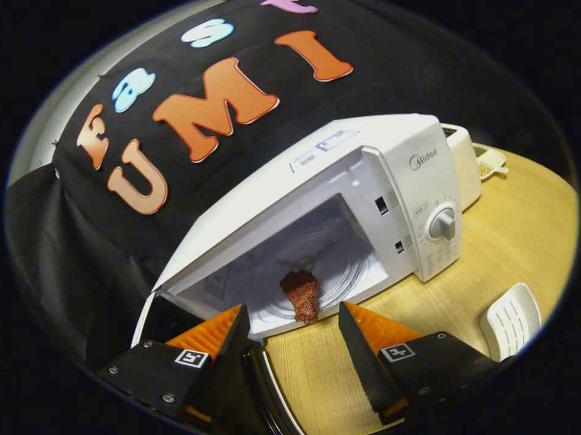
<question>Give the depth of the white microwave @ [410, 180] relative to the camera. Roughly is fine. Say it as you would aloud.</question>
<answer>one hundred thirty-five millimetres</answer>
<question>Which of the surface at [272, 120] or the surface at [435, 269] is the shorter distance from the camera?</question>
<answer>the surface at [435, 269]</answer>
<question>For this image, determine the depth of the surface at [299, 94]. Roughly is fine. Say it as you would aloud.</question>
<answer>four hundred eighty millimetres</answer>
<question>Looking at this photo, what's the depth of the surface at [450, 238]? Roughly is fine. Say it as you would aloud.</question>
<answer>one hundred fifty-eight millimetres</answer>
